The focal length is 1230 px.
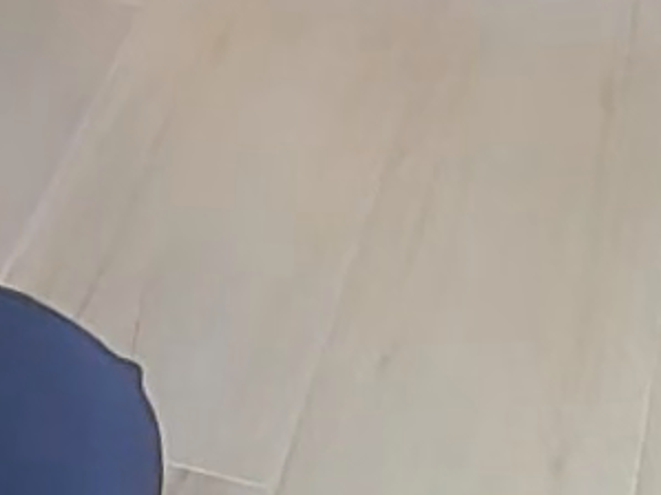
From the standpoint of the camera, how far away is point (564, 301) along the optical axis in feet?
2.510

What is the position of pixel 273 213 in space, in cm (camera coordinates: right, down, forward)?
(-3.6, -2.2, 79.9)

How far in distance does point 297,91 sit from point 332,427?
0.250 metres

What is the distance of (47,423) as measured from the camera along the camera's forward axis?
1.028 feet

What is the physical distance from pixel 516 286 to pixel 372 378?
0.112 metres

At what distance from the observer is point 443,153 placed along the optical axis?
81.9cm

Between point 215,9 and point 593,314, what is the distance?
356mm

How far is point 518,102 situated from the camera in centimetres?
83.5

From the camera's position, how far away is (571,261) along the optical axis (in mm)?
780

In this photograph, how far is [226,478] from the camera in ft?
2.302

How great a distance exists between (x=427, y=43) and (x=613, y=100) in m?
0.138

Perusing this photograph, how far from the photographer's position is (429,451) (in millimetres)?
718

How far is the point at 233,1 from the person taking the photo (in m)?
0.902

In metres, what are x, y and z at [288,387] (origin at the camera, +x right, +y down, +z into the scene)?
(-0.024, 0.083, 0.735)

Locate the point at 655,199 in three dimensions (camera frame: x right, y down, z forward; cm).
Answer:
(21.7, -3.2, 80.5)

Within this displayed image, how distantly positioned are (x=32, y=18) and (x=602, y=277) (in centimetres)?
46.0

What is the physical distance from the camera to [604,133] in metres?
0.830
